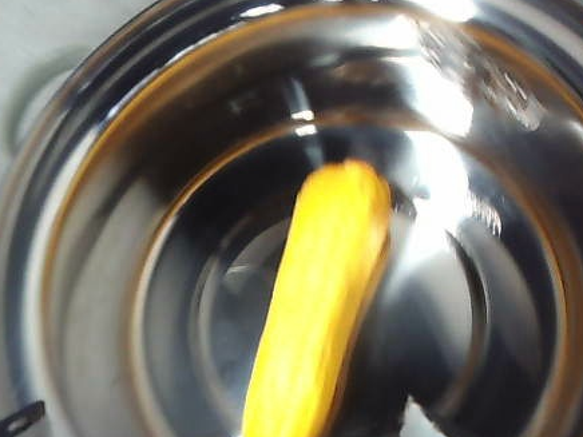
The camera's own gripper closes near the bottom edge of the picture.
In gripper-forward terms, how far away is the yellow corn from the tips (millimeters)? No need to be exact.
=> 104
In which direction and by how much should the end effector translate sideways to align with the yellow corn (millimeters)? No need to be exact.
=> 37 right
